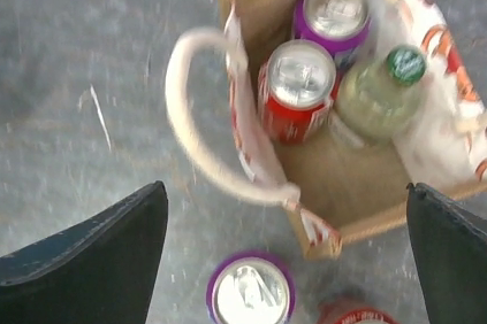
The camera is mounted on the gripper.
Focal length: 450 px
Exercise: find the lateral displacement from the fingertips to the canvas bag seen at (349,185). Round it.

Right 6 centimeters.

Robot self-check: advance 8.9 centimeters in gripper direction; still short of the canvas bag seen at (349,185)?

Yes.

